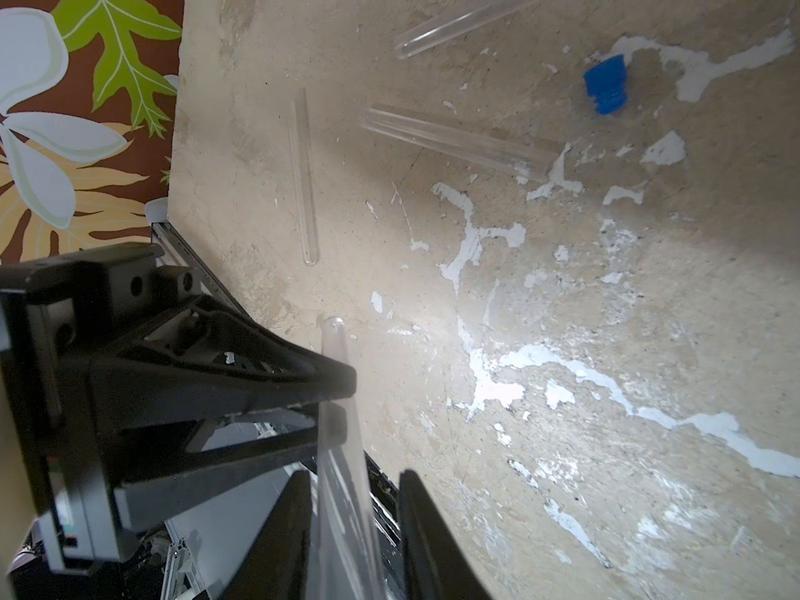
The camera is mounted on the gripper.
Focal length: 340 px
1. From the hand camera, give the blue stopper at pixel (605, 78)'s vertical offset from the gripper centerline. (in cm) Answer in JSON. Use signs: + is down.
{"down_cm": -10}
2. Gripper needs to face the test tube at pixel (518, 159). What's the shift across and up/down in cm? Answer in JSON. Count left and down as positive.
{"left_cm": -10, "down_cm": -7}
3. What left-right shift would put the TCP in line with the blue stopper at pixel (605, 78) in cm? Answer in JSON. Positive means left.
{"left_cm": -12}
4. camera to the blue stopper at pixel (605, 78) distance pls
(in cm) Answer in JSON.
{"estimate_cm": 16}
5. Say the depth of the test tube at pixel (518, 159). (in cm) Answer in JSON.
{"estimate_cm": 20}
